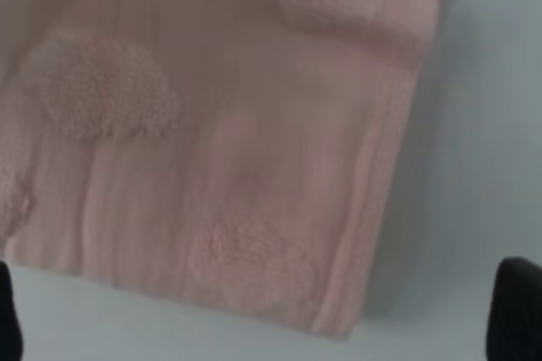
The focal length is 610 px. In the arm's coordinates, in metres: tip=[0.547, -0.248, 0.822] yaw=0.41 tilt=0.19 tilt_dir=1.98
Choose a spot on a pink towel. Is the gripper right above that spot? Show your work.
Pink towel: pixel (158, 97)
Where the gripper would land: (231, 171)
Gap right in the image ≈ -0.022 m
Gap up in the image ≈ 0.023 m
Image right, in the arm's axes = (cos(yaw), sin(yaw)) = (cos(0.41), sin(0.41)) = (0.917, 0.399)
Image up, in the arm's axes = (-sin(yaw), cos(yaw)) = (-0.399, 0.917)
Move = gap right * image right + gap up * image up = -0.022 * (0.917, 0.399) + 0.023 * (-0.399, 0.917) = (-0.029, 0.012) m
Target = tip + move = (0.547, -0.248) + (-0.029, 0.012) = (0.518, -0.236) m
Length of the move = sqrt((-0.029)^2 + 0.012^2) = 0.031 m
Lined up (within 0.02 m)? 0.031 >= 0.02, so no
